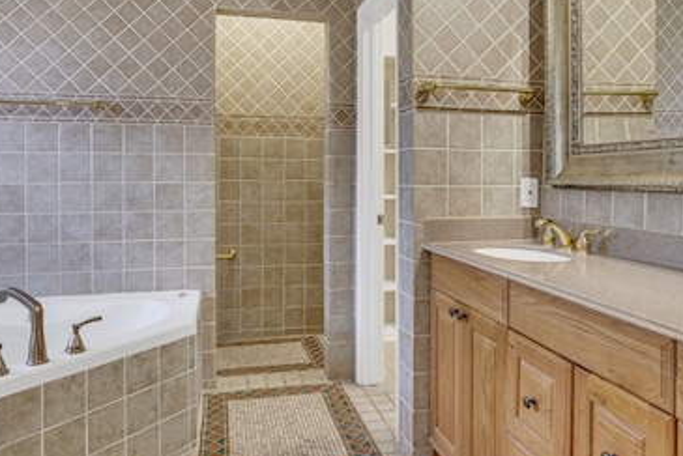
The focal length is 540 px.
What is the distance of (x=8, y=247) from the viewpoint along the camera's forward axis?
2.71m

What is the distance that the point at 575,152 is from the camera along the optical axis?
1936 mm

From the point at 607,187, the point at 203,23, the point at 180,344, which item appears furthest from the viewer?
the point at 203,23

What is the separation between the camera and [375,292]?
2926mm

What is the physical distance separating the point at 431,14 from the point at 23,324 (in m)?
2.25

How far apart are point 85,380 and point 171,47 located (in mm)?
1667

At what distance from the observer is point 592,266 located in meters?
1.62

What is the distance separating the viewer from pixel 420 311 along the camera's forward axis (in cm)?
215

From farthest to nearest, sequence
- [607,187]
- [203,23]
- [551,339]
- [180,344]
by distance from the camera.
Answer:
[203,23] → [180,344] → [607,187] → [551,339]

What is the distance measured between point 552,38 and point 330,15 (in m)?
1.33

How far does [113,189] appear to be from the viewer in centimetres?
278

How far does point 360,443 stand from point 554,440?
117cm

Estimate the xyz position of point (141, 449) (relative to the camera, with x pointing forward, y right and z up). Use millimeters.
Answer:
(2127, -738, -813)

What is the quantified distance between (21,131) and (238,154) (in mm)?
1309

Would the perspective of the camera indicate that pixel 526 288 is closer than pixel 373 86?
Yes

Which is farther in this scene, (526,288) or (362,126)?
(362,126)

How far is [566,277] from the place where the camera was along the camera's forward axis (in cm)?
143

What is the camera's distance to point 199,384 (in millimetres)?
2495

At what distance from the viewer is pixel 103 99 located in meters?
2.72

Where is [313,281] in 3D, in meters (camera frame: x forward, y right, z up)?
(3.81, -0.19, -0.36)

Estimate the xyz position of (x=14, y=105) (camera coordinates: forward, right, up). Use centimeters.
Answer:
(264, -158, 60)

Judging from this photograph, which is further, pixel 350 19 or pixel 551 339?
pixel 350 19

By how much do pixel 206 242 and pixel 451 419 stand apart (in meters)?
1.55
